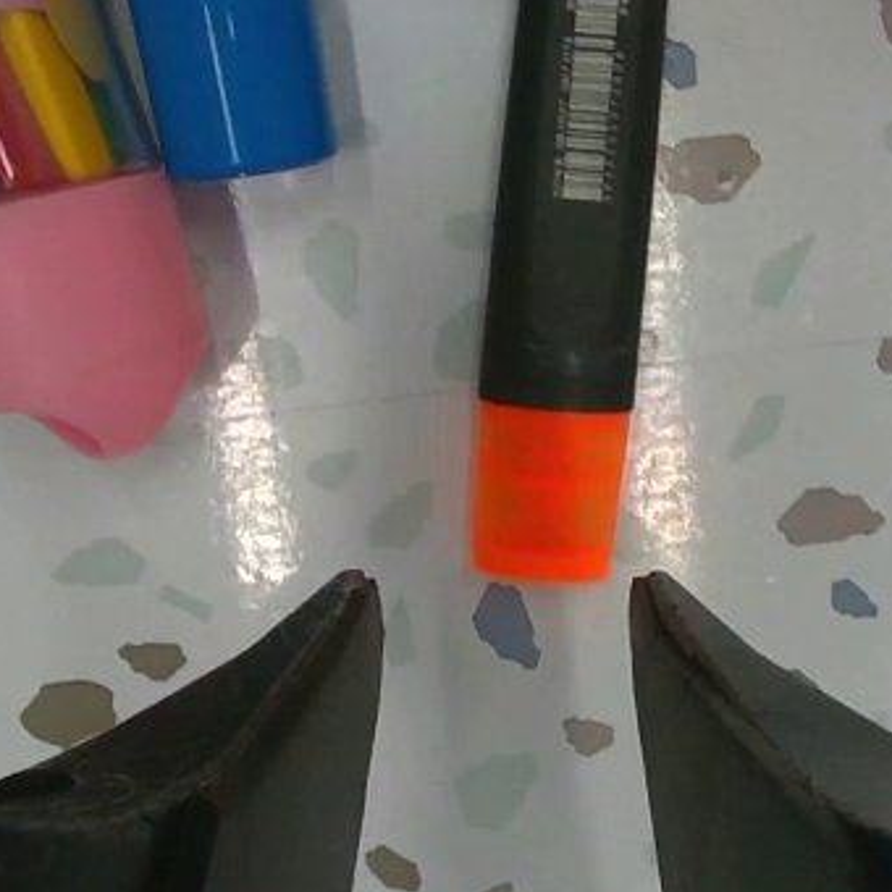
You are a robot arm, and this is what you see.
Operator: To swap the places of the black-and-orange marker seen at [581, 135] and the blue cap seen at [224, 17], which way in the image must the black-and-orange marker seen at [581, 135] move, right or left?
Robot: Left.
Operator: Where should a robot be, right or left of the blue cap seen at [224, 17], to push it away from the side edge of the picture it's nearest?
Robot: Left.
